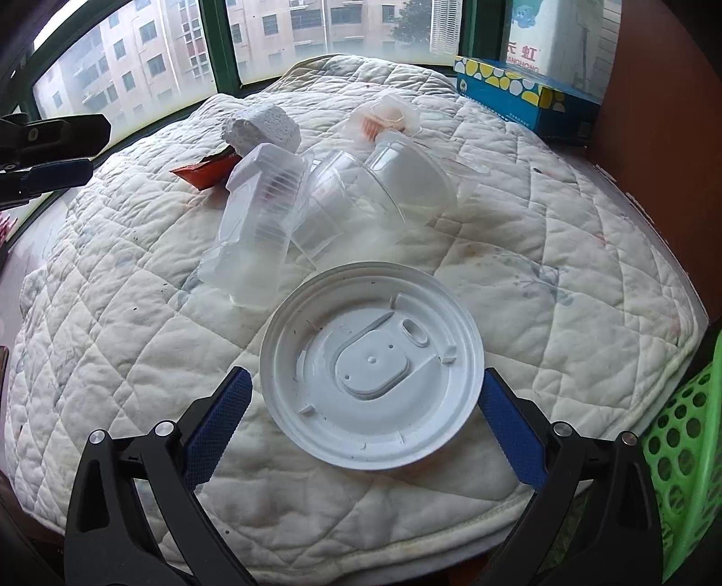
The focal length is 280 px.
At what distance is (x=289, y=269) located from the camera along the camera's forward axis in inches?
6.51

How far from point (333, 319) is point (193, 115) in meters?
0.580

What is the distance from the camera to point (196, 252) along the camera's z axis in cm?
18.1

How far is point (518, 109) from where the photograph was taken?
0.280 meters

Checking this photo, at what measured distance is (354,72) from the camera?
42.8 centimetres

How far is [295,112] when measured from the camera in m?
0.340

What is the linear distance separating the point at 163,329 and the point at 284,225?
0.108 m

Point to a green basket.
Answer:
(687, 451)

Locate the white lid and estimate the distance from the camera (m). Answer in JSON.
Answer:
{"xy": [371, 366], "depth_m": 0.118}

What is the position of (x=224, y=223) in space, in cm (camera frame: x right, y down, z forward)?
(-7.3, -3.6, 13.1)

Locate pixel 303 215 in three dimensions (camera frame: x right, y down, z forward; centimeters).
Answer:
(-3.0, -3.8, 13.2)

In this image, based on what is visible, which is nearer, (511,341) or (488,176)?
(511,341)

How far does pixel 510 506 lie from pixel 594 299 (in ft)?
0.456

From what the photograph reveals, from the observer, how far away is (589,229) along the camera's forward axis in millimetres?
178

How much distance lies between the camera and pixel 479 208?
7.53 inches

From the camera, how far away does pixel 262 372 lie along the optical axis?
0.112 m

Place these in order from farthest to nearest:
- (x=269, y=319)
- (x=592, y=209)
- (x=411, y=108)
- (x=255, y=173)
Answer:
(x=411, y=108)
(x=592, y=209)
(x=269, y=319)
(x=255, y=173)

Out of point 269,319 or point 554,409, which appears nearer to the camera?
point 554,409

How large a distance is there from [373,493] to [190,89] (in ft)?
2.545
